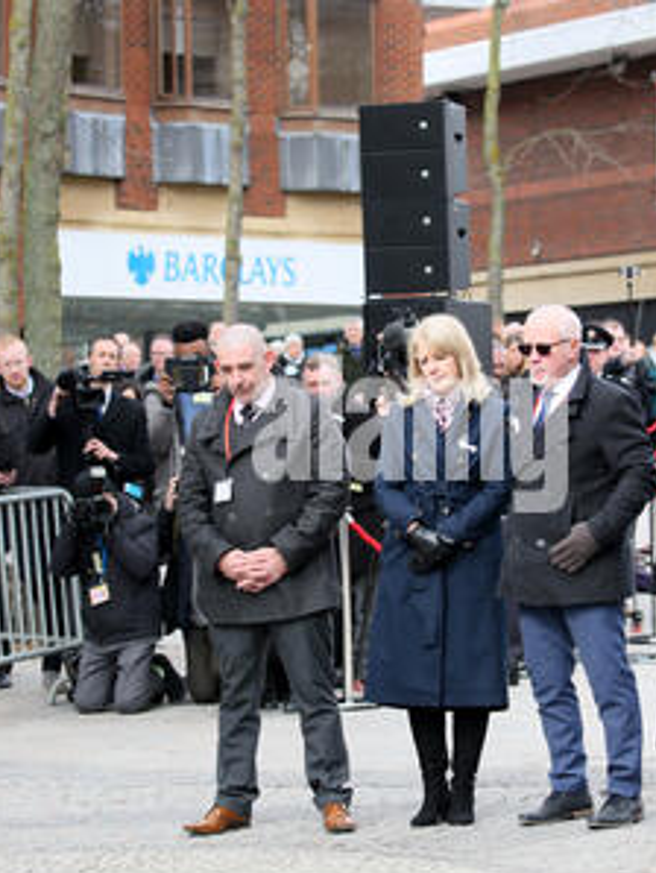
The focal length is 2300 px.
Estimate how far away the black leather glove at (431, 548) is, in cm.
941.4
